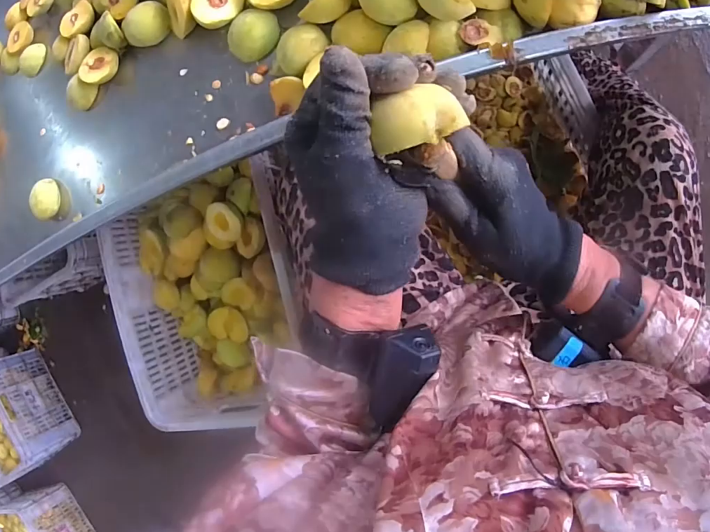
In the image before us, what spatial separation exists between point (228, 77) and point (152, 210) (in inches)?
14.67

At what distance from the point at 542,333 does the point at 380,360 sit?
135mm

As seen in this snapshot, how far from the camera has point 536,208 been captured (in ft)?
0.88

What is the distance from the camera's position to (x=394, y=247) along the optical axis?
0.25 metres

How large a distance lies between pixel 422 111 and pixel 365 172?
45 millimetres

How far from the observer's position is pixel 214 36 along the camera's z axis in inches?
18.28

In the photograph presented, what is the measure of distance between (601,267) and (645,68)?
28.14 inches

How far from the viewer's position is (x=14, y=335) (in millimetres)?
1125

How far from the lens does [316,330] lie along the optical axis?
27.4 cm

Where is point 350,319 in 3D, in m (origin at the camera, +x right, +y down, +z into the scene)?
(-0.003, 0.033, 0.271)

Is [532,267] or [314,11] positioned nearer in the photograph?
[532,267]

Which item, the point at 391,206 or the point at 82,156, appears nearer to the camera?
the point at 391,206

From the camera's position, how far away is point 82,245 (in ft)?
2.44

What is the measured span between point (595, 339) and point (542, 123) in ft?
1.42

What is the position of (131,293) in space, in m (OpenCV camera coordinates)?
(-0.409, 0.050, 0.714)

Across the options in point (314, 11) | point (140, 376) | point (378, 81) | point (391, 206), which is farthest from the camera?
point (140, 376)

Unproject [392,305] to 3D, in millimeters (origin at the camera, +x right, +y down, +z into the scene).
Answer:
(24, 26, 282)

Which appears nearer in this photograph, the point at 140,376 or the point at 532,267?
the point at 532,267

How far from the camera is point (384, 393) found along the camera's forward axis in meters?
0.27

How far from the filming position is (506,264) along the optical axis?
273 mm

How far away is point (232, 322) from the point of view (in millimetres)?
724

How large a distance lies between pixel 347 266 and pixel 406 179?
6.1 cm

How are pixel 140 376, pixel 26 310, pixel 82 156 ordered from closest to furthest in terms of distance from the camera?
pixel 82 156 < pixel 140 376 < pixel 26 310
